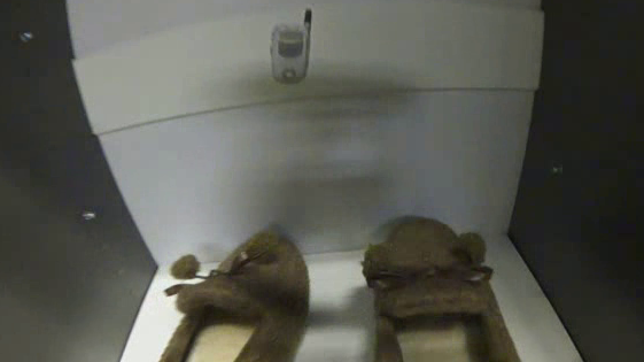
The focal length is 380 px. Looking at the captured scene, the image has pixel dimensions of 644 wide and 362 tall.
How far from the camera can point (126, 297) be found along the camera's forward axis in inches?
10.53

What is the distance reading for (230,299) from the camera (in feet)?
0.65

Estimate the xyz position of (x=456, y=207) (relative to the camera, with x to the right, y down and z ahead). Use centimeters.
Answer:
(10.9, 2.3, 29.2)

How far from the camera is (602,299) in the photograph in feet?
0.55

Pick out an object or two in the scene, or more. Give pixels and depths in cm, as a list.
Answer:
- white back panel [315,170]: 27.7 cm
- small fitting [291,48]: 22.9 cm

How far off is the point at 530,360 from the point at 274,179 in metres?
0.23

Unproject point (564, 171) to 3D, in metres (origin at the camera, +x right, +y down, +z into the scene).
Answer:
(0.157, -0.012, 0.210)

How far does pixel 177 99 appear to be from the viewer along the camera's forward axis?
0.808 feet

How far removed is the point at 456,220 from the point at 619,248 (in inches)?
5.94

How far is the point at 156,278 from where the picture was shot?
322mm

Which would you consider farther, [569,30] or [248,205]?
[248,205]

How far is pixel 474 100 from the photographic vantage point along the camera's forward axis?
9.59 inches

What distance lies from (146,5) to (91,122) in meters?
0.11

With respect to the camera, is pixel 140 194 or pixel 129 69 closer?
pixel 129 69

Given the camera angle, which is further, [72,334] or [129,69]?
[129,69]

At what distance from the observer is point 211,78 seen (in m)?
0.24

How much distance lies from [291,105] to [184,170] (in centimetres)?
10.1

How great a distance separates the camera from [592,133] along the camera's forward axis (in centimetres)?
17.7
